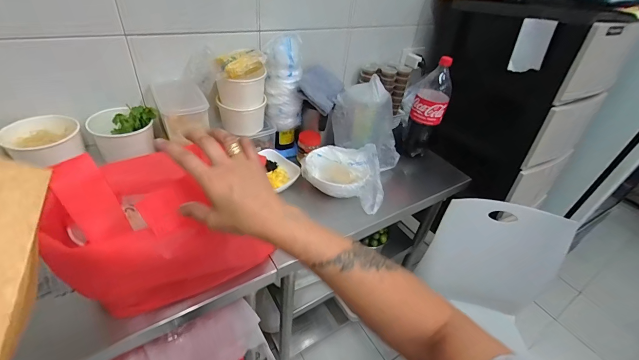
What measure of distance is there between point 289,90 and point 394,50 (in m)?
0.49

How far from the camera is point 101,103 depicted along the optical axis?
0.69 m

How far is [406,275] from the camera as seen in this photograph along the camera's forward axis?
1.067ft

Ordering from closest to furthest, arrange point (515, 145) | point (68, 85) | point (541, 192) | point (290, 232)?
point (290, 232), point (68, 85), point (515, 145), point (541, 192)

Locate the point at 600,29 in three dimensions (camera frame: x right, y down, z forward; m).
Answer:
(0.676, -0.361, 0.711)

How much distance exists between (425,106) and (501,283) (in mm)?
1356

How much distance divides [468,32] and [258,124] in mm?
700

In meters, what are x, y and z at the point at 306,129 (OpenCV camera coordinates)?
(-0.039, -0.153, 0.889)

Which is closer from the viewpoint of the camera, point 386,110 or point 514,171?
point 386,110

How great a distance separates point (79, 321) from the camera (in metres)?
0.84

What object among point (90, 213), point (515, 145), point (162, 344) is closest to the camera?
point (90, 213)

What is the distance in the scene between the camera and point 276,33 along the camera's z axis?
2.507ft

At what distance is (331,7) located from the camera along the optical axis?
946 millimetres

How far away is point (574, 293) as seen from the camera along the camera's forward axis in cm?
168.3

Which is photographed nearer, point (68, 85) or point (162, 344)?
point (162, 344)

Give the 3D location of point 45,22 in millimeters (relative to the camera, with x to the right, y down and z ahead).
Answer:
(-538, -309, 581)

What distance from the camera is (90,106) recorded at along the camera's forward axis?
0.69 metres

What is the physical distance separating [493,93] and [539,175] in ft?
1.26

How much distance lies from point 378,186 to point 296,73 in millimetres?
367

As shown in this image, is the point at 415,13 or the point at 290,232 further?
the point at 415,13

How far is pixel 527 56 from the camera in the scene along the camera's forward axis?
80.3cm

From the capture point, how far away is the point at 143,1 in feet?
2.20

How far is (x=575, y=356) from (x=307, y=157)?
67.17 inches
